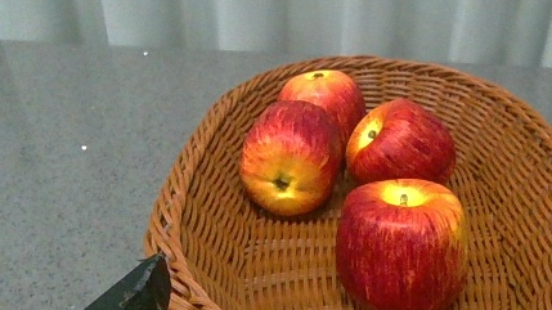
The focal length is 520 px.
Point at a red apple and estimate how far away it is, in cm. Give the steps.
Location: (292, 148)
Opposite edges: (273, 213), (309, 103)
Span in the image = sqrt((309 - 273)^2 + (213 - 103)^2) = 116 px
Actual span ≈ 7.4 cm
Depth = focal length * actual span / span in the image = 520 * 7.4 / 116 = 33.2 cm
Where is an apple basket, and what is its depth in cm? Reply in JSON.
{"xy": [260, 301], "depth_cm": 27.2}
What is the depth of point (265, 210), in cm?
33.4
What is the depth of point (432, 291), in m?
0.239
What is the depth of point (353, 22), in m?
0.643
